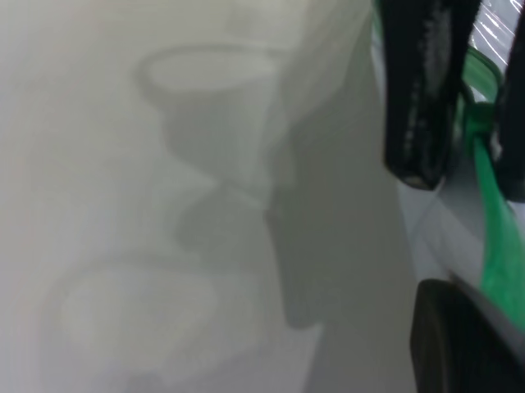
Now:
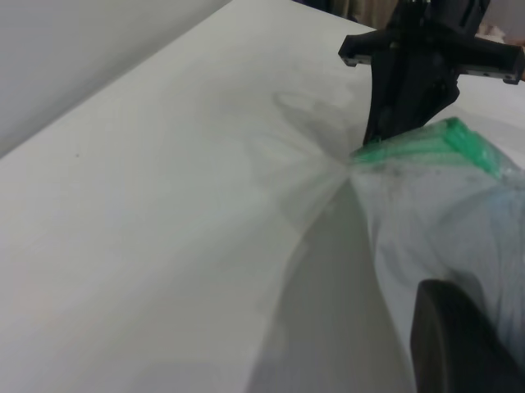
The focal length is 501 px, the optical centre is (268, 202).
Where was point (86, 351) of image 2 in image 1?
out of view
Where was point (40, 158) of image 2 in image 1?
out of view
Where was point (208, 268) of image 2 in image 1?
[94, 185]
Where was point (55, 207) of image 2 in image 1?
out of view
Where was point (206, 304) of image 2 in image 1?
[95, 239]
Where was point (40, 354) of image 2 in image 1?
out of view
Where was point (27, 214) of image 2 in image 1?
out of view
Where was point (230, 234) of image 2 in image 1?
[119, 126]
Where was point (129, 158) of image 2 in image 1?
out of view
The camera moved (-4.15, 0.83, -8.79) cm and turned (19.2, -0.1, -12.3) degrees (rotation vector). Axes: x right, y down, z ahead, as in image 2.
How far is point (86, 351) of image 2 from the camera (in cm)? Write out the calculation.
In image 1: out of view, so can't triangulate
Depth ≈ 22.9 cm
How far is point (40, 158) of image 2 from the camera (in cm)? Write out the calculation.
In image 1: out of view, so can't triangulate
Depth ≈ 32.3 cm
